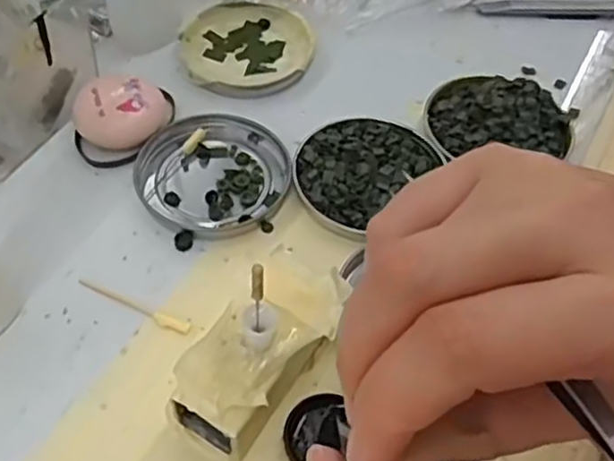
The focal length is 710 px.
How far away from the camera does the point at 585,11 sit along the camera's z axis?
0.47 meters

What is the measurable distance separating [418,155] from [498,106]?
60mm

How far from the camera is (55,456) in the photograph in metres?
0.28

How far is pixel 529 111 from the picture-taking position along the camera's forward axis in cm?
39.8

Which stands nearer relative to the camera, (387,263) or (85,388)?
(387,263)

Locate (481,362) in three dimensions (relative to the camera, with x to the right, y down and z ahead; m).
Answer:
(0.035, 0.026, 0.145)

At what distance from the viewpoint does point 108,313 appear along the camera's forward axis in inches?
12.56

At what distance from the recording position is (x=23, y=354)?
30.5cm

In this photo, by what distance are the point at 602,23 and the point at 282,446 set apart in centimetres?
34.9

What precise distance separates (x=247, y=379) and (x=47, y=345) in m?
0.10

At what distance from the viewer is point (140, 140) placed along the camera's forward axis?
37.2 cm

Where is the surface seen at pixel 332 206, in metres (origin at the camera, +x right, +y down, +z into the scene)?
(0.012, -0.012, 0.355)

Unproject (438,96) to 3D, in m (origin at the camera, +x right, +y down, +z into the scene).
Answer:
(0.074, -0.076, 0.409)

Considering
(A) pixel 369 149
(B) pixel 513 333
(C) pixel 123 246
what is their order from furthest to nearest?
(A) pixel 369 149
(C) pixel 123 246
(B) pixel 513 333

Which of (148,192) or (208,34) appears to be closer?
(148,192)

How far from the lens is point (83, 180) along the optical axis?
36.6 centimetres

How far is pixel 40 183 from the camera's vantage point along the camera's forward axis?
14.46 inches

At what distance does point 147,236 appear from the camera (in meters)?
0.34

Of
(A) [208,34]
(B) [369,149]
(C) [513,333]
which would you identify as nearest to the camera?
(C) [513,333]

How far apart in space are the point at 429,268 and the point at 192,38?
32.8cm

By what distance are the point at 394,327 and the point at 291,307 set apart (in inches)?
5.32

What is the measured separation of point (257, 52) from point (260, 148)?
8.2 centimetres

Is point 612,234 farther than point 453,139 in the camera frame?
No
